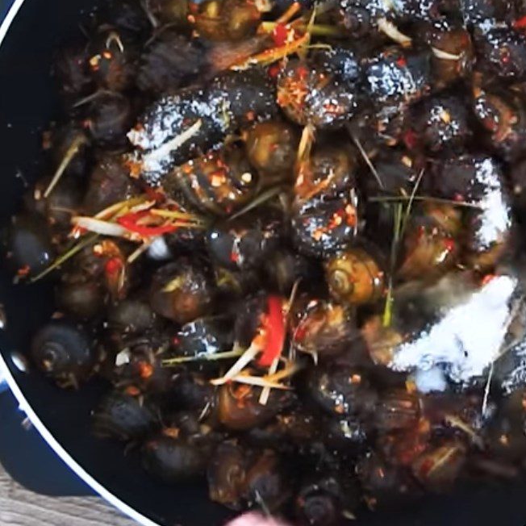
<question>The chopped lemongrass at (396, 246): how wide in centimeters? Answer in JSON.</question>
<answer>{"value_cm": 0.3}</answer>
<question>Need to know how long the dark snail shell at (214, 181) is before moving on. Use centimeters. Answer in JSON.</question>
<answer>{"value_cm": 3.7}</answer>
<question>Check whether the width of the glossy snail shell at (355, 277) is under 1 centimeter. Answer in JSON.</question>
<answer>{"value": false}</answer>
